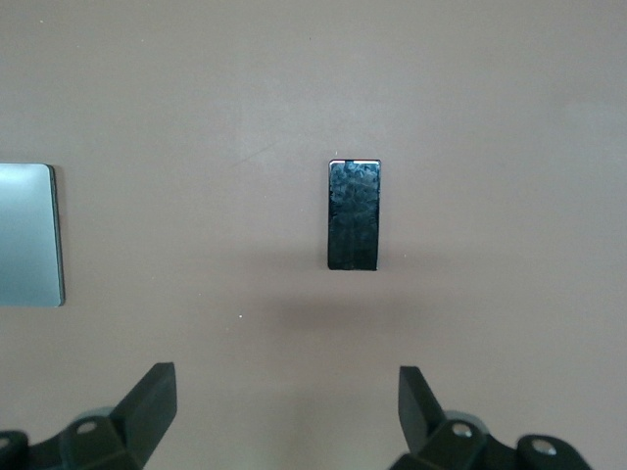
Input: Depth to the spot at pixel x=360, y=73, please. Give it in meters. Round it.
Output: 0.51
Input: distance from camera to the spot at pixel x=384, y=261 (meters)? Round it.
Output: 0.55
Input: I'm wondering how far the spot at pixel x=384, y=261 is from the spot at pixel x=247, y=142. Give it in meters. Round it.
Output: 0.26
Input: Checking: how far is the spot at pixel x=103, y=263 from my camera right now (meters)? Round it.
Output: 0.56
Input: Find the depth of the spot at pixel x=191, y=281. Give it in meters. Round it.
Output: 0.56
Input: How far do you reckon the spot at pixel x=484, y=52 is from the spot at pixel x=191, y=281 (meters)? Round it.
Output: 0.52
